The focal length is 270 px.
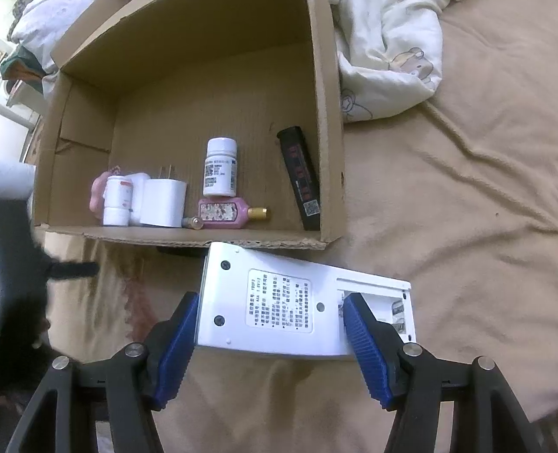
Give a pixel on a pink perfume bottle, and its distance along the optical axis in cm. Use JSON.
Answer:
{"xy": [225, 213], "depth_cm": 21.0}

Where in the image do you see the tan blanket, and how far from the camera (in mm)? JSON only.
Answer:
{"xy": [473, 210], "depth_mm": 161}

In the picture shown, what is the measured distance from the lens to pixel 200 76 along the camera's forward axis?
9.36 inches

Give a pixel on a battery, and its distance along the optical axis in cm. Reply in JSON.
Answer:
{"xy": [192, 223], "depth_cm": 22.1}

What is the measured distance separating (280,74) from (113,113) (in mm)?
224

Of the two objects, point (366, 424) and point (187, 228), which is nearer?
point (366, 424)

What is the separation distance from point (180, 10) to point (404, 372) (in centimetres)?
25.9

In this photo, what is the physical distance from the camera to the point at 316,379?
0.167 m

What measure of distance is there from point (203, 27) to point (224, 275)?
0.687 feet

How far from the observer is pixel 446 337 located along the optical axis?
0.148 meters

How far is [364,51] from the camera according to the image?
18.4 centimetres

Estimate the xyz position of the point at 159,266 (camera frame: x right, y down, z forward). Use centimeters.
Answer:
(-11.0, 3.7, 22.7)

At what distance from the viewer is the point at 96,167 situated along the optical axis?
0.861 feet

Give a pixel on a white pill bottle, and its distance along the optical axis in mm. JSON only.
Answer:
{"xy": [220, 167], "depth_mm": 201}

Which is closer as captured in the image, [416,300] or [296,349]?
[296,349]

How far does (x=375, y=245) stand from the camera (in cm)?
17.9

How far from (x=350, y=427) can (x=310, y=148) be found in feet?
0.701

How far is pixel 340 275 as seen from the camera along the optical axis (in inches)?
4.96

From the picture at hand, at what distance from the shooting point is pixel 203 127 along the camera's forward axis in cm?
23.4

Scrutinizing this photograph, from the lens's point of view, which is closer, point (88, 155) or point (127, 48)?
point (127, 48)

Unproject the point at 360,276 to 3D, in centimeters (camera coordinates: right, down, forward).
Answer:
(4.2, 2.6, 13.1)

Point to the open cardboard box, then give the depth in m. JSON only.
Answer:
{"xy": [325, 102], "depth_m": 0.101}

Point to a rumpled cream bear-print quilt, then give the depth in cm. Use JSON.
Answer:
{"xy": [399, 24], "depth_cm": 19.0}
